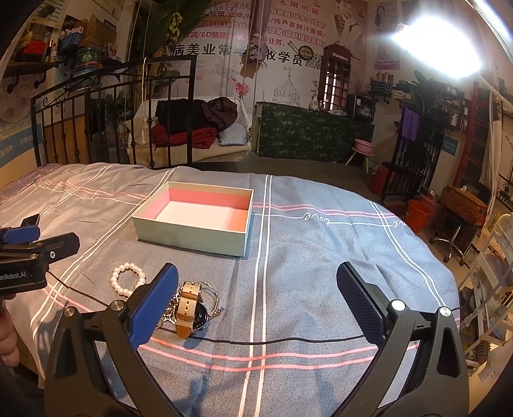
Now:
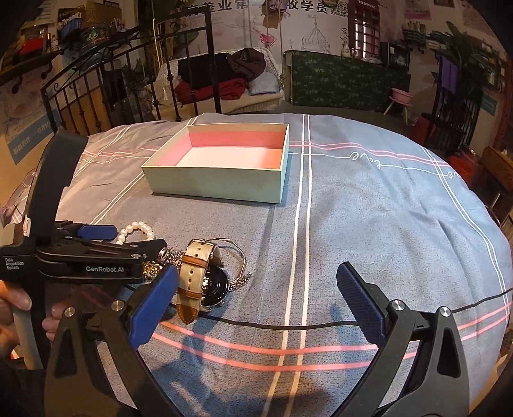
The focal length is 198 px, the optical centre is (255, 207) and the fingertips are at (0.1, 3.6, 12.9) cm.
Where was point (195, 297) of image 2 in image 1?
[189, 319]
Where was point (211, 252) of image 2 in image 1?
[199, 290]
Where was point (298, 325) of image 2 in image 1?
[260, 341]
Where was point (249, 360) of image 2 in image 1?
[227, 365]
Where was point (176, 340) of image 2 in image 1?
[171, 353]
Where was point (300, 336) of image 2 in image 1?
[261, 348]
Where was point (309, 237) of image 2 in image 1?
[266, 282]
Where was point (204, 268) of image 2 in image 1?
[196, 300]
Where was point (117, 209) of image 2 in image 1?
[107, 249]
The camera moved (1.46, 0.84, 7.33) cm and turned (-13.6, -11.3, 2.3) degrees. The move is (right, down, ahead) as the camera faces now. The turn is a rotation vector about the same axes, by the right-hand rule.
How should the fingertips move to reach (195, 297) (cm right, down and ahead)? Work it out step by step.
In image 1: (189, 319)
Lens distortion: too large to triangulate
Depth ≈ 11.5 cm
Right of the camera ≈ -4.0 cm
Down from the camera ≈ 5.9 cm
Offset = (right, down, depth) - fingertips = (-4.0, 5.9, 11.5) - (0.1, 3.6, 12.9) = (-4.1, 2.3, -1.4) cm
Between the fingers? no
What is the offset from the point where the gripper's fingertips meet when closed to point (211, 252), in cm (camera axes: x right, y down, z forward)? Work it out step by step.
In image 1: (199, 290)
Lens distortion: too large to triangulate
Depth ≈ 13.0 cm
Right of the camera ≈ -3.1 cm
Down from the camera ≈ 3.1 cm
Offset = (right, down, depth) - fingertips = (-3.1, 3.1, 13.0) - (0.1, 3.6, 12.9) = (-3.2, -0.5, 0.1) cm
Between the fingers? maybe
